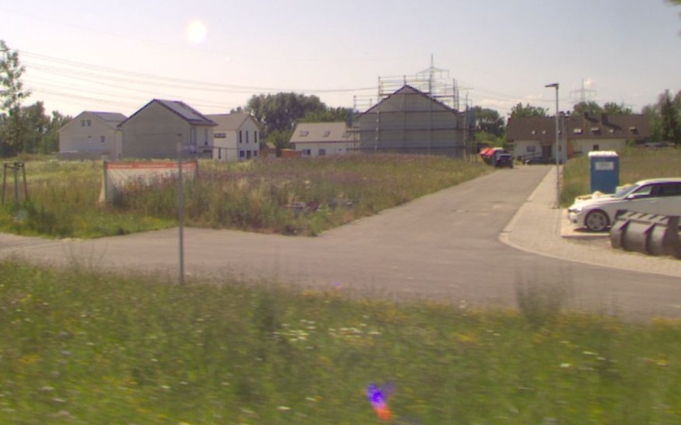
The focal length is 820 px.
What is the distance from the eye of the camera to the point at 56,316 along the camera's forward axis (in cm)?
857

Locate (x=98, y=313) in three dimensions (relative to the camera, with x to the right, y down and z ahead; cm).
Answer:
(-288, 115, 959)

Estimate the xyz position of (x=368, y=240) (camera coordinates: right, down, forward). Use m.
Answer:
(0.76, 0.75, 23.59)

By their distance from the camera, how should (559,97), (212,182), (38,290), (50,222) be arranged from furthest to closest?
(559,97)
(212,182)
(50,222)
(38,290)

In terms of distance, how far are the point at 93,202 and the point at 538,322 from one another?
20.8 m

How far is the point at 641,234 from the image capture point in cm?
2055

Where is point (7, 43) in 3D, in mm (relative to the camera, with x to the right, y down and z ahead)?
(-11080, -5366, 26084)

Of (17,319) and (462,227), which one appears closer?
(17,319)

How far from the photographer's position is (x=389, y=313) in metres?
11.3

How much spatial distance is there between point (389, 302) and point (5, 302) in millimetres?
5699

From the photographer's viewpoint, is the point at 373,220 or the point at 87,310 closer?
the point at 87,310

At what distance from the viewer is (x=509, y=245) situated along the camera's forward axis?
75.0 feet

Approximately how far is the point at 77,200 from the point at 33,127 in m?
3.25

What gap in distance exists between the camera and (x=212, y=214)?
2631 centimetres

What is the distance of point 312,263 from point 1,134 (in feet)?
48.4

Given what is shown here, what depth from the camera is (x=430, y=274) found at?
16.8m

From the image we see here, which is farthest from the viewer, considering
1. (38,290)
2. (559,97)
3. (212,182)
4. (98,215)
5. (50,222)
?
(559,97)

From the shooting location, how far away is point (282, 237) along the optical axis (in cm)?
2393

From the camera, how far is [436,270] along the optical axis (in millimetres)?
17399

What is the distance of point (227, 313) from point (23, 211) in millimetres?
17951

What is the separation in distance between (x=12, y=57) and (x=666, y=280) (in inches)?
810

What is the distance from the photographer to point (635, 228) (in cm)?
2085
